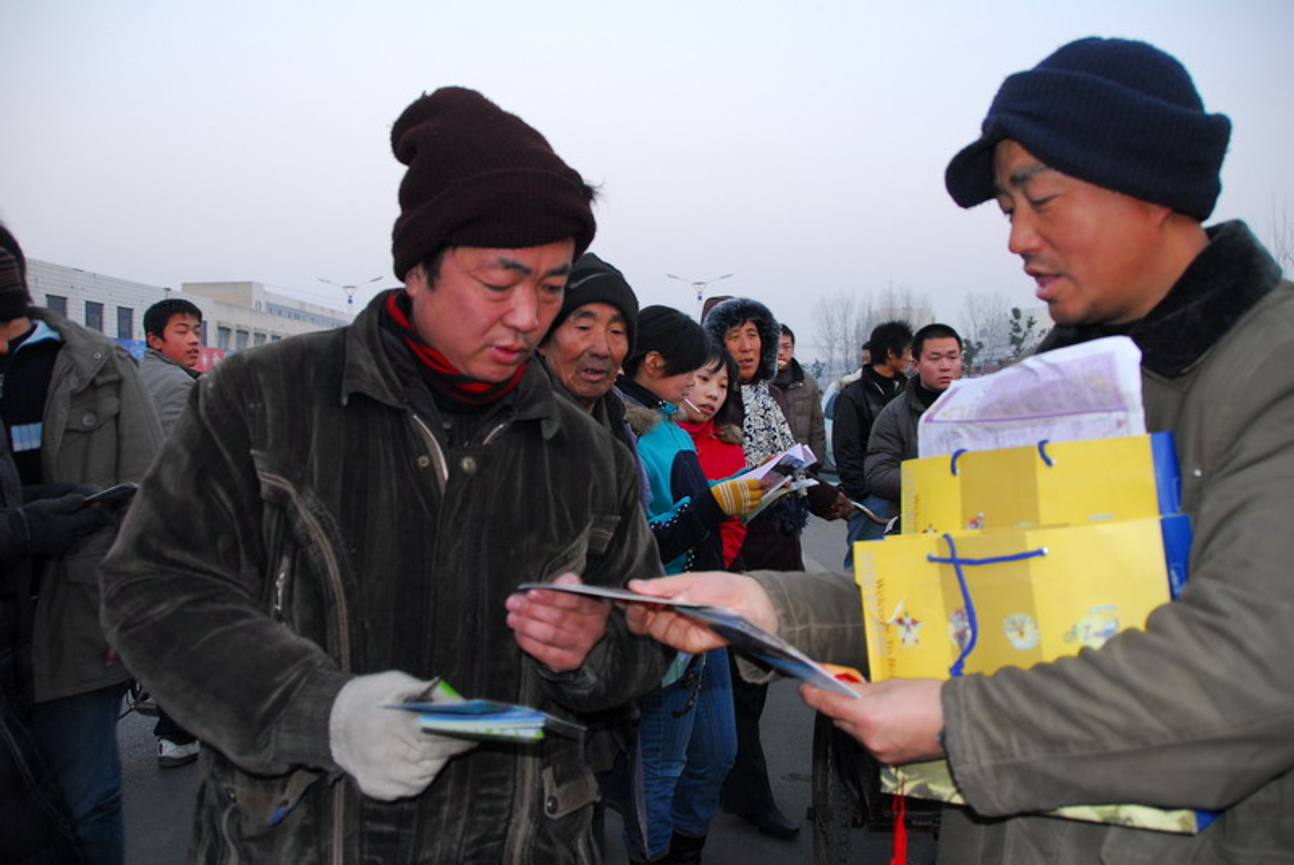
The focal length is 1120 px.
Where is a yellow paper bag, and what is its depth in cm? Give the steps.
Position in the image: (1040, 485)
Edges: (901, 502), (1176, 472)
Apparent span = √((1176 - 901)² + (502 - 472)²) = 277 px
True span ≈ 25.3 cm
Depth = focal length × true span / apparent span = 1120 × 25.3 / 277 = 102.3 cm
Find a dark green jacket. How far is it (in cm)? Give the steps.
Position in the image: (101, 456)
Edges: (68, 696), (101, 333)
Apparent span = √((101 - 68)² + (696 - 333)²) = 364 px
True span ≈ 66.7 cm
Depth = focal length × true span / apparent span = 1120 × 66.7 / 364 = 205.2 cm
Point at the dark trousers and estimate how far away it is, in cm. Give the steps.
Position in the image: (749, 694)
Edges: (743, 810), (772, 510)
Apparent span = √((772 - 743)² + (810 - 510)²) = 301 px
True span ≈ 71.8 cm
Depth = focal length × true span / apparent span = 1120 × 71.8 / 301 = 267.2 cm
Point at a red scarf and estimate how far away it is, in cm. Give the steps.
Position in the image: (442, 366)
Edges: (384, 311), (489, 403)
Apparent span = √((489 - 384)² + (403 - 311)²) = 140 px
True span ≈ 15.9 cm
Depth = focal length × true span / apparent span = 1120 × 15.9 / 140 = 127.2 cm
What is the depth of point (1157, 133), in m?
1.040
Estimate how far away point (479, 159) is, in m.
1.229
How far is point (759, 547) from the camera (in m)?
2.766
